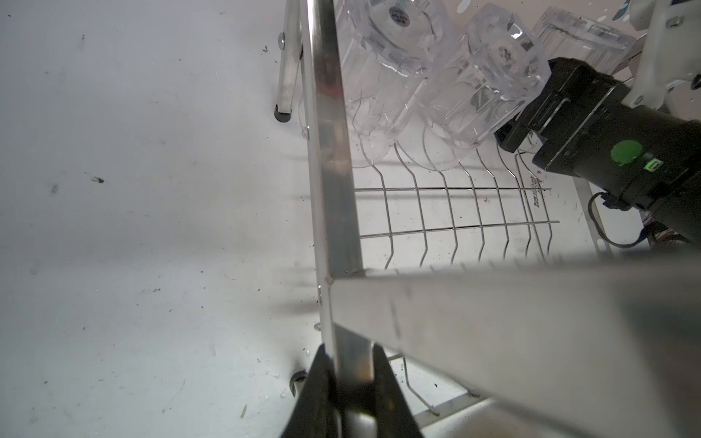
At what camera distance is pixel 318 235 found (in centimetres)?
8.9

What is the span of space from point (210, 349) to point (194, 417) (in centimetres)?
4.0

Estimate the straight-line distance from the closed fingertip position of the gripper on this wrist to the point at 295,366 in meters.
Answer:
0.133

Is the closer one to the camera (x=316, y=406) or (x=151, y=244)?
(x=316, y=406)

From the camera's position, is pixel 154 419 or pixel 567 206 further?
pixel 567 206

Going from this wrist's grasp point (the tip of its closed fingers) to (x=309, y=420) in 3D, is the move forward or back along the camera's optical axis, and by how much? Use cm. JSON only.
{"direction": "back", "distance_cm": 3.3}

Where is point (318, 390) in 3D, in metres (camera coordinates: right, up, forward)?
(-0.009, -0.047, 0.071)

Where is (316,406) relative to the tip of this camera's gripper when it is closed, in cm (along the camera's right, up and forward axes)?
(-0.8, 0.3, -2.9)

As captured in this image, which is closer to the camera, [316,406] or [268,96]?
[316,406]

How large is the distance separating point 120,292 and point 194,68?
0.612ft

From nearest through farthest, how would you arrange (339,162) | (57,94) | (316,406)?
(316,406), (339,162), (57,94)

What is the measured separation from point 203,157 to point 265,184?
2.16 inches

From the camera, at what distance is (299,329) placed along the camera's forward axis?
20.9 cm

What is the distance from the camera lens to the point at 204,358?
0.595 feet

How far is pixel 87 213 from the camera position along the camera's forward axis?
0.580 feet

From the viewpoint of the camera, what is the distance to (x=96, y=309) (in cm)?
16.7

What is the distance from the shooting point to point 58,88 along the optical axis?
0.187 m

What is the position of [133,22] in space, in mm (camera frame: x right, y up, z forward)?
(-192, 159, 218)

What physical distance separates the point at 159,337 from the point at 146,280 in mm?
39

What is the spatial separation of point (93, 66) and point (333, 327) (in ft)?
0.911

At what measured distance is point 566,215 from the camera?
373 millimetres

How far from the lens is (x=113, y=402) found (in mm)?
160

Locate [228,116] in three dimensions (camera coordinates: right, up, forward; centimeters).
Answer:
(-11.1, 8.4, 22.8)

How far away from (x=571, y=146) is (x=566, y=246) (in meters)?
0.237

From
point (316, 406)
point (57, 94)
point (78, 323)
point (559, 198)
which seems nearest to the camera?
point (316, 406)

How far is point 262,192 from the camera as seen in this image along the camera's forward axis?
223mm

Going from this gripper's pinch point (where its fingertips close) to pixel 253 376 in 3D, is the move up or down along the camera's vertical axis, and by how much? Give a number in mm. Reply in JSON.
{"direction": "down", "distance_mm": 66}
